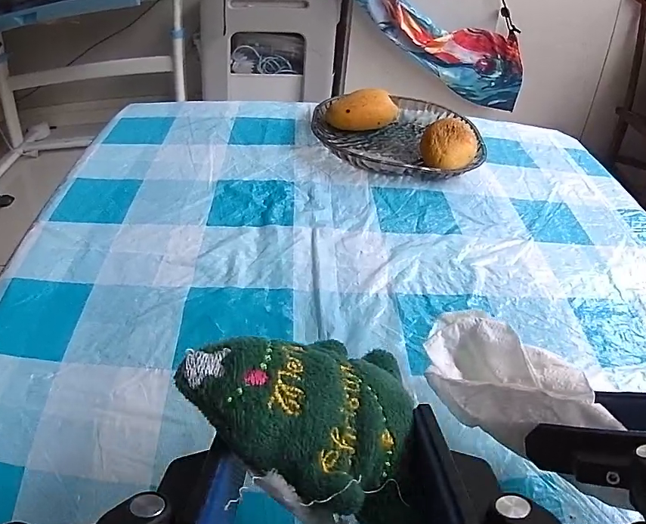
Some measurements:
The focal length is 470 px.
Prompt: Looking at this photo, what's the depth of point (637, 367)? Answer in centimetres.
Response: 21

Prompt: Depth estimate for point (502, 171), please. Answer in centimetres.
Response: 38

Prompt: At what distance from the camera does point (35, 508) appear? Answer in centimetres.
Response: 13

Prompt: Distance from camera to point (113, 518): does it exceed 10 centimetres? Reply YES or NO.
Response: NO

